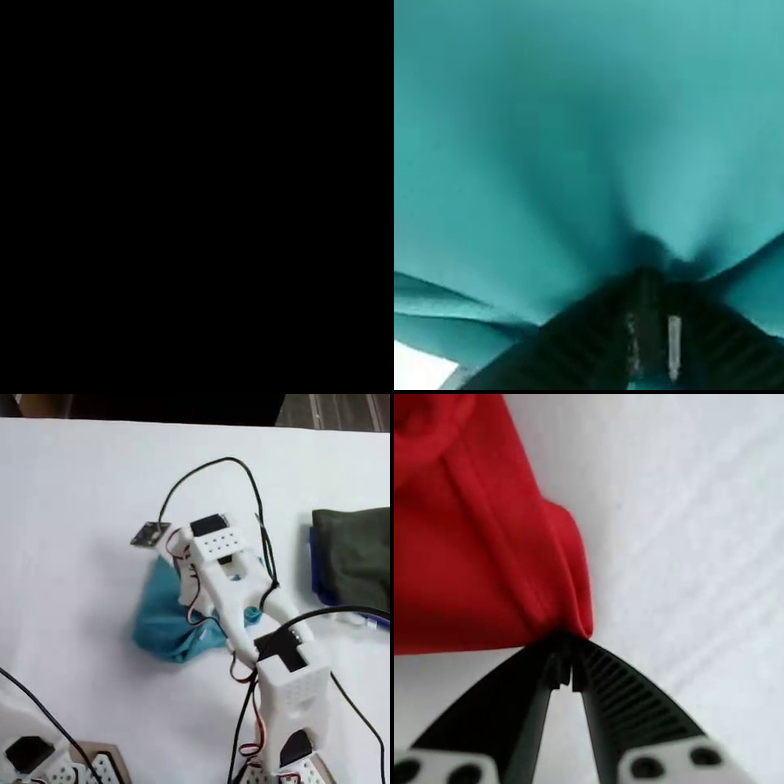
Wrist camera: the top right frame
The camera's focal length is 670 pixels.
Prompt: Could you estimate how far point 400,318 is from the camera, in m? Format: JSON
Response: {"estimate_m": 0.163}

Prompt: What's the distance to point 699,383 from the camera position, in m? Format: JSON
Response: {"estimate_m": 0.100}

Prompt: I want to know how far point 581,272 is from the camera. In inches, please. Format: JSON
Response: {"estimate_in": 5.7}

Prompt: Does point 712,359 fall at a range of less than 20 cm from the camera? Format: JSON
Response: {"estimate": true}

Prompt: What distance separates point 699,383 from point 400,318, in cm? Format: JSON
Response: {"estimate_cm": 8.6}

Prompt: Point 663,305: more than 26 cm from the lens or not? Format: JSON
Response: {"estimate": false}

